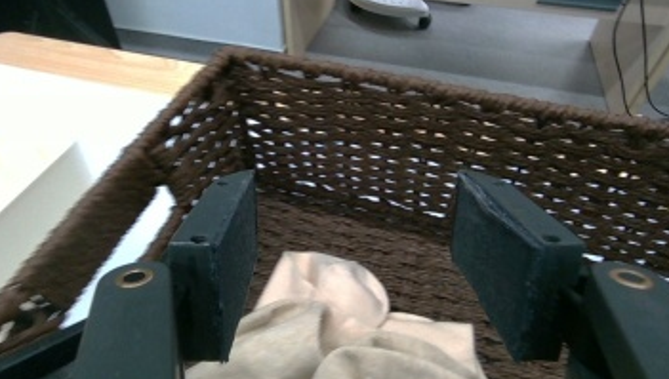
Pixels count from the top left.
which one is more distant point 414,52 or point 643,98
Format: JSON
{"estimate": "point 414,52"}
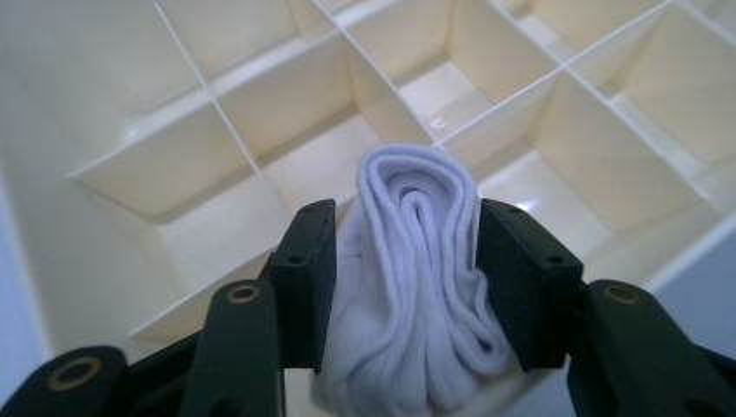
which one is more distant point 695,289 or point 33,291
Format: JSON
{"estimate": "point 695,289"}
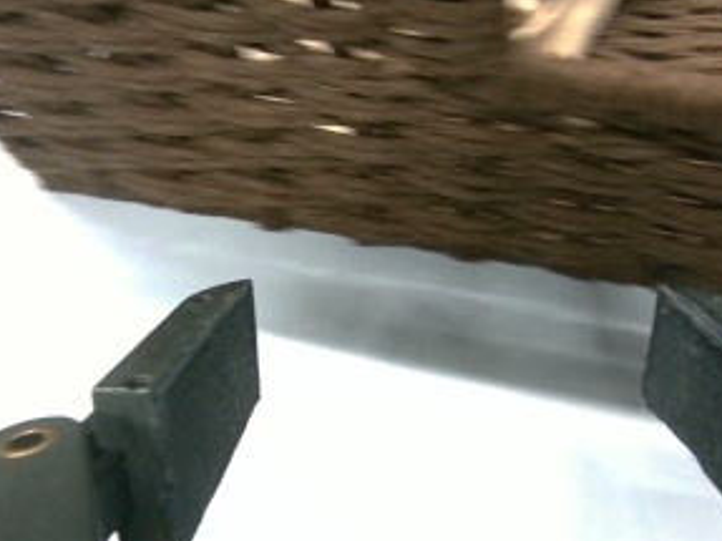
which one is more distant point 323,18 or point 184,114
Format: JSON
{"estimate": "point 184,114"}
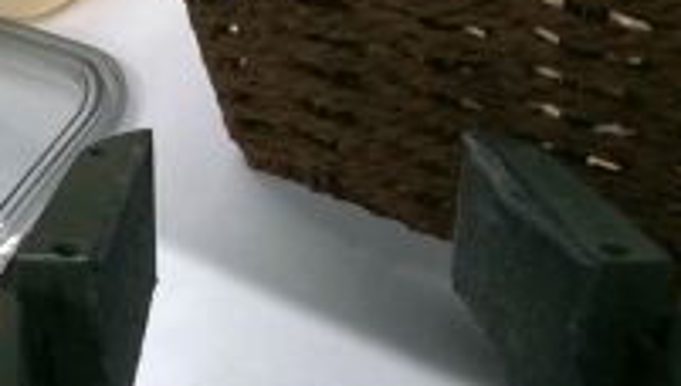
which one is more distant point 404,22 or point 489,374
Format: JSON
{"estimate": "point 489,374"}
